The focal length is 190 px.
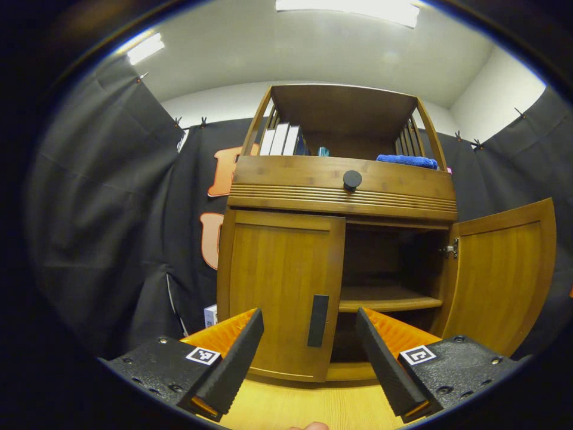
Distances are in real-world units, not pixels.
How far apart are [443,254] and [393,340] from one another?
416 mm

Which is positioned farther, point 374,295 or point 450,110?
point 450,110

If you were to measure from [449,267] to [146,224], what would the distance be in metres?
1.209

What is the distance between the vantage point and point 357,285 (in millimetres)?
606

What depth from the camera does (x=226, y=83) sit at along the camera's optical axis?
1938 millimetres

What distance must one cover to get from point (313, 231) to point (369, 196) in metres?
0.149

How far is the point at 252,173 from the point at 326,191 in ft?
0.598

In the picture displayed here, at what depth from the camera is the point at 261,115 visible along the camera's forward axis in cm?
55.6

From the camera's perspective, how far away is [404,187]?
1.194 feet

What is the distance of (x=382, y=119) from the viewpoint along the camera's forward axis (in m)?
0.660

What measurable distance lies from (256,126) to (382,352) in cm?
62.5

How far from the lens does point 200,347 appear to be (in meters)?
0.076

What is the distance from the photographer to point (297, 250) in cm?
38.7

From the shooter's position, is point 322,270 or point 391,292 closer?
point 322,270

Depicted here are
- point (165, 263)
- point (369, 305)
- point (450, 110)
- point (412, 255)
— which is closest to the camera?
point (369, 305)

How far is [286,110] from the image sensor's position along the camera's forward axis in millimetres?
719

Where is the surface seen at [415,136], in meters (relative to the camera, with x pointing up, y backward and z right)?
(0.338, -0.532, 0.466)

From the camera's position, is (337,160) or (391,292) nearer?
(337,160)

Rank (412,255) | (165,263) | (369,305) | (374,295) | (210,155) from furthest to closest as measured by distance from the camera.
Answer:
1. (210,155)
2. (165,263)
3. (412,255)
4. (374,295)
5. (369,305)

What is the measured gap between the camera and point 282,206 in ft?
1.333

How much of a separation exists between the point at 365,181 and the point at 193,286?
1001 millimetres

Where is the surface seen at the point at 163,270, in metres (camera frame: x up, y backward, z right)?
(-0.328, -0.839, -0.678)

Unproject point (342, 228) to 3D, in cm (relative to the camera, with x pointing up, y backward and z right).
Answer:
(-3.1, -37.7, 11.4)
